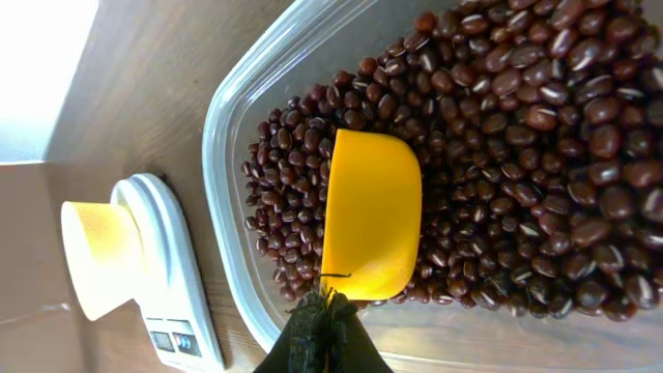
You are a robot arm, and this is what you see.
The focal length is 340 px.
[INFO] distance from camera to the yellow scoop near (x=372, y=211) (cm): 10.2
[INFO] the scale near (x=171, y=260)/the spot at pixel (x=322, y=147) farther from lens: scale near (x=171, y=260)
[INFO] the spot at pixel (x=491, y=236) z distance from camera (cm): 10.7
